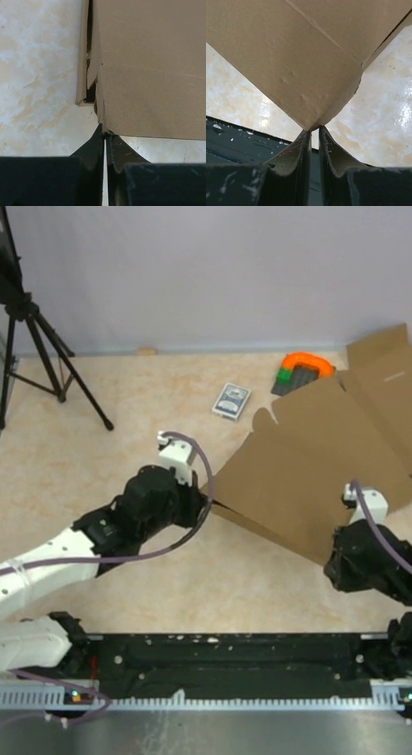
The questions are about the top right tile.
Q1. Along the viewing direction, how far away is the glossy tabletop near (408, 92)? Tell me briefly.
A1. Looks like 9.1 inches.

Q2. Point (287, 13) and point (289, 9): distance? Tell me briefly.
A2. About 0.1 inches, straight-line.

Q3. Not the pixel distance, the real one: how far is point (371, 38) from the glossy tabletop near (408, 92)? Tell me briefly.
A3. Straight line: 6.3 inches.

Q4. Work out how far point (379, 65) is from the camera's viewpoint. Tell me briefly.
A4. Maybe 9.3 inches.

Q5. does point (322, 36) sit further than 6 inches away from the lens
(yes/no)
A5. no

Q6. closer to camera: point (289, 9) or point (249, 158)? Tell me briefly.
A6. Point (289, 9) is nearer the lens.

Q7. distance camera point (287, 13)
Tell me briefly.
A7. It's roughly 4.4 inches from the lens.

